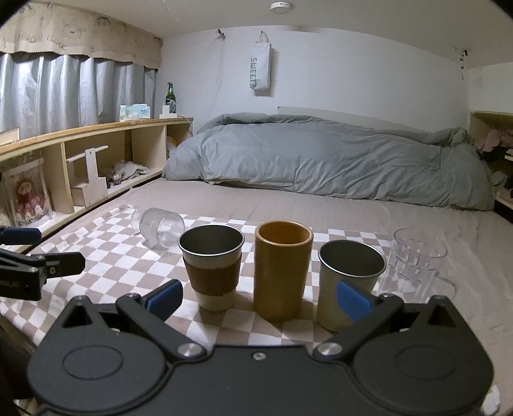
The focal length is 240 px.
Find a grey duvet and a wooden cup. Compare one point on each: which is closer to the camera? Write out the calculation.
Grey duvet: at (296, 153), depth ≈ 110.6 cm
Wooden cup: at (280, 260), depth ≈ 26.0 cm
Compare the depths: 26.0 < 110.6
Answer: wooden cup
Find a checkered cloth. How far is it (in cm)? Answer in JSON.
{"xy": [120, 265], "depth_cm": 38.7}
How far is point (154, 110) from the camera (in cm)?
144.7
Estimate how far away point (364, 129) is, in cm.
122.5
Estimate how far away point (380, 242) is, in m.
0.501
